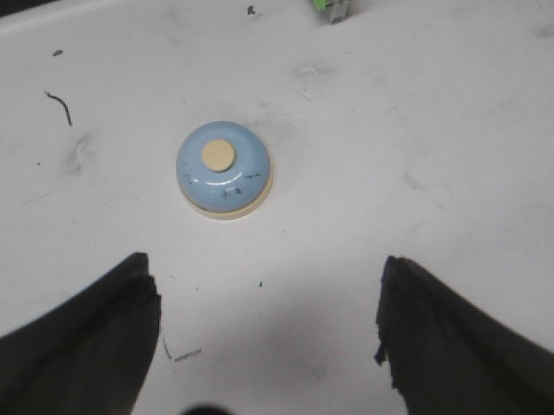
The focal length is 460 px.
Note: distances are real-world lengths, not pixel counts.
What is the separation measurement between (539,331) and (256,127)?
0.22 m

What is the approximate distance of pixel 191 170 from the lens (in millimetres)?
275

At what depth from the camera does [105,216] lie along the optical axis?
300 mm

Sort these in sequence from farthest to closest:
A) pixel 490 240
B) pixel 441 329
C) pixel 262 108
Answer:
pixel 262 108 → pixel 490 240 → pixel 441 329

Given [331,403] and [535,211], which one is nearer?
[331,403]

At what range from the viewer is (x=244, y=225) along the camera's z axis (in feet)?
0.98

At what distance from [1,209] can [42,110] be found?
74 mm

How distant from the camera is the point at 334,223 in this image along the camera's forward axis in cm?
30.0

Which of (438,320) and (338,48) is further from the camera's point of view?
(338,48)

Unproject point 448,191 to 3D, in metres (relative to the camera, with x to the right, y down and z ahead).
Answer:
(0.113, -0.011, 0.303)

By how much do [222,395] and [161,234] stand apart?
104mm

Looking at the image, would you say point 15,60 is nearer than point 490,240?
No

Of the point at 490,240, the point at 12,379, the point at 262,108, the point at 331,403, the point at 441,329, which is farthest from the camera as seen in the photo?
the point at 262,108

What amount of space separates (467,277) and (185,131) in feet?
0.68

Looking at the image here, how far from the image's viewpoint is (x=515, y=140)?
0.31 metres

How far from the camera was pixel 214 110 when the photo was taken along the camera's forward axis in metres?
0.32

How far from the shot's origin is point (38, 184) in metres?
0.30

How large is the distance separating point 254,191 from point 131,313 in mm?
184

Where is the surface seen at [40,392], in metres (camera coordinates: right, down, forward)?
(-0.036, 0.028, 0.071)

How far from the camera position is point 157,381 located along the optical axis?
0.28m

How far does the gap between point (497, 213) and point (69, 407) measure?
0.28 metres

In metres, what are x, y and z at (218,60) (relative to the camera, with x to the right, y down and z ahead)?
(-0.043, -0.107, 0.328)

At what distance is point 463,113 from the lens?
0.32m
